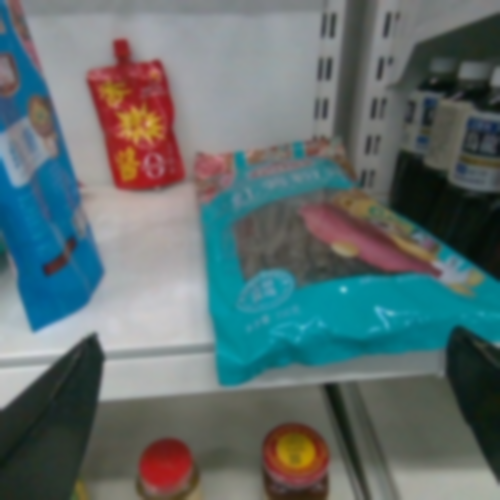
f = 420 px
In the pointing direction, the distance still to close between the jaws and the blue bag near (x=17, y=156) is 180 millimetres.
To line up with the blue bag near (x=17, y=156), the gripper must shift left.
